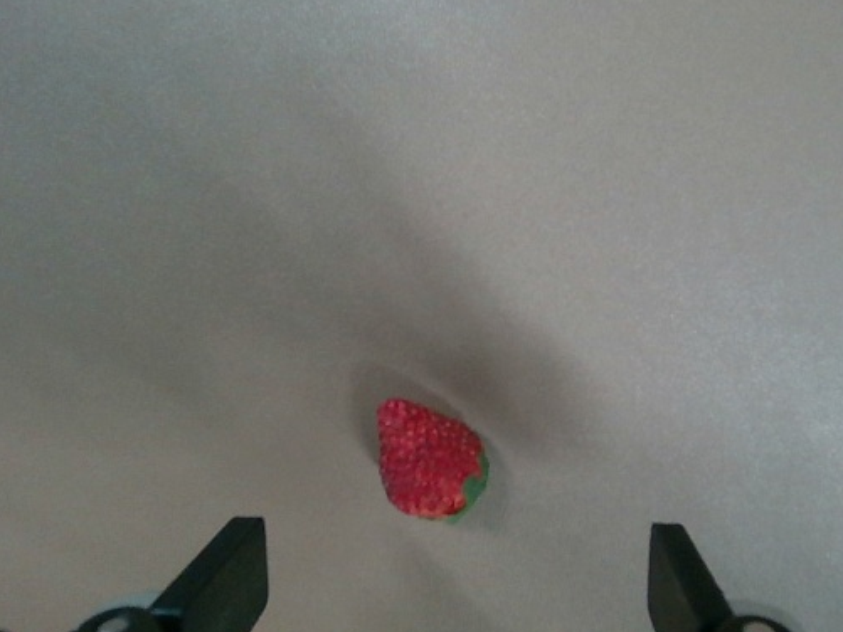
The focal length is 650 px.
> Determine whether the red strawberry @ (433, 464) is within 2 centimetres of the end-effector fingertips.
no
